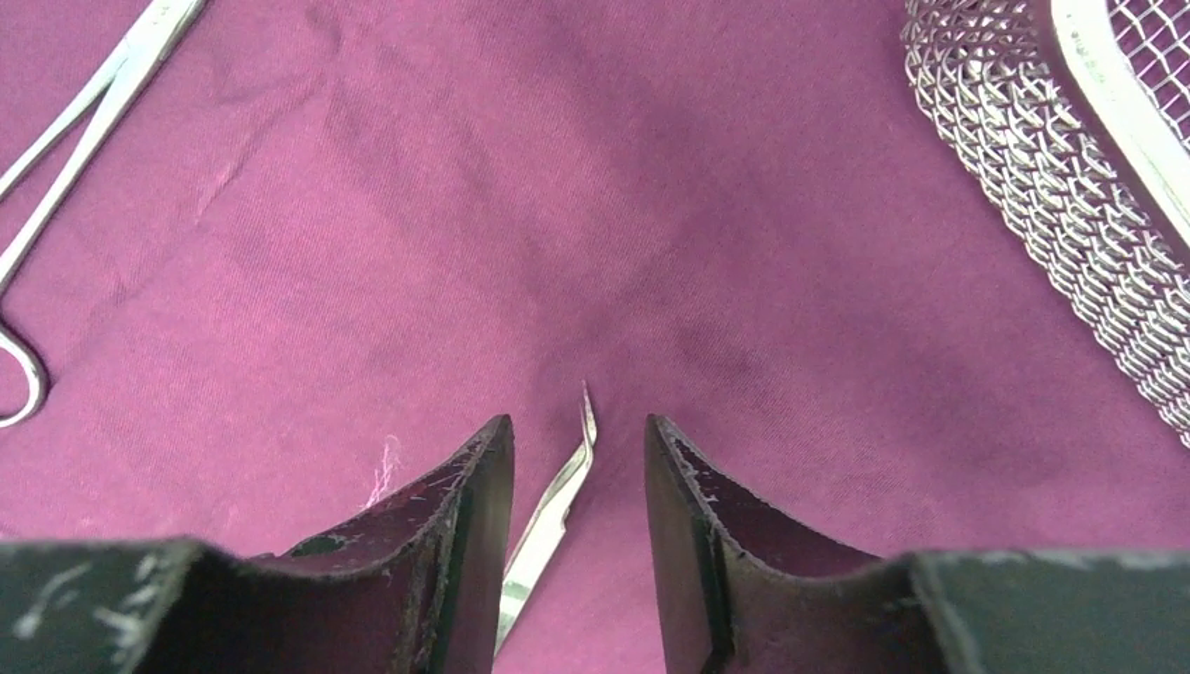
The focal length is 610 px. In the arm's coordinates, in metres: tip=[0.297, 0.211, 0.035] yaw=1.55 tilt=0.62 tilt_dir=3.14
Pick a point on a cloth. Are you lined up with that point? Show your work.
Cloth: pixel (431, 209)
Going straight down, the gripper lands at: (581, 401)
Offset right in the picture: about -0.037 m
Offset up in the picture: about 0.050 m
Picture right, in the arm's axes = (cos(yaw), sin(yaw)) = (cos(1.55), sin(1.55)) = (0.021, 1.000)
Picture up, in the arm's axes = (-sin(yaw), cos(yaw)) = (-1.000, 0.021)
Move = offset right * picture right + offset up * picture up = -0.037 * (0.021, 1.000) + 0.050 * (-1.000, 0.021) = (-0.051, -0.036) m
Goal = tip + move = (0.297, 0.211) + (-0.051, -0.036) = (0.246, 0.175) m
Distance to move = sqrt((-0.051)^2 + (-0.036)^2) = 0.062 m
Lined up (within 0.02 m)? 0.062 >= 0.02, so no
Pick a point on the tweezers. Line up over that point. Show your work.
Tweezers: pixel (155, 34)
Going straight down, the gripper lands at: (581, 401)
Offset right in the picture: about -0.100 m
Offset up in the picture: about 0.091 m
Picture right, in the arm's axes = (cos(yaw), sin(yaw)) = (cos(1.55), sin(1.55)) = (0.021, 1.000)
Picture up, in the arm's axes = (-sin(yaw), cos(yaw)) = (-1.000, 0.021)
Move = offset right * picture right + offset up * picture up = -0.100 * (0.021, 1.000) + 0.091 * (-1.000, 0.021) = (-0.093, -0.098) m
Goal = tip + move = (0.297, 0.211) + (-0.093, -0.098) = (0.204, 0.113) m
Distance to move = sqrt((-0.093)^2 + (-0.098)^2) = 0.135 m
Lined up already (within 0.02 m)? 0.135 >= 0.02, so no
